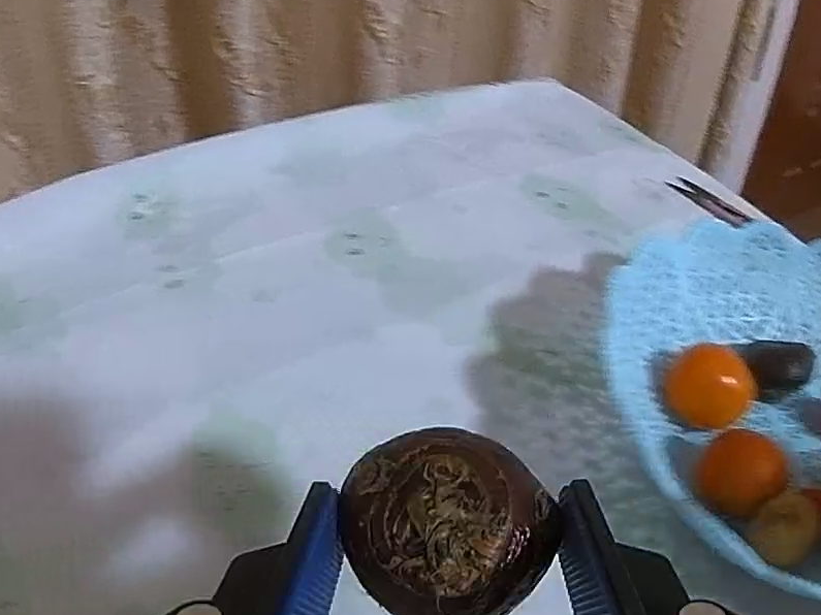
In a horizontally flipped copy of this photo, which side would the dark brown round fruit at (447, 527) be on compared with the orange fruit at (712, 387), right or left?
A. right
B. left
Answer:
A.
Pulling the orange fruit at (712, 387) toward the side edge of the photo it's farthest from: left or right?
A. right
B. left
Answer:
B.
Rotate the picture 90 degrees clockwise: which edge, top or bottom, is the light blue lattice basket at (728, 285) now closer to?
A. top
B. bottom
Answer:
B.
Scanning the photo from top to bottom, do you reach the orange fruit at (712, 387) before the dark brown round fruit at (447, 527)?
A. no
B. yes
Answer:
B.
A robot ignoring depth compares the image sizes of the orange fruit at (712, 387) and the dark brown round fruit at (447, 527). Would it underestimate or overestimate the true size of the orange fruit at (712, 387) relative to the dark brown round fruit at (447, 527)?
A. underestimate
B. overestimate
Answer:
A.
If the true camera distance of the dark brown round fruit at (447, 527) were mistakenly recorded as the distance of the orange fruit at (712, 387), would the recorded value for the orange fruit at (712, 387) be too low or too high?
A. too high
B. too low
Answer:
B.
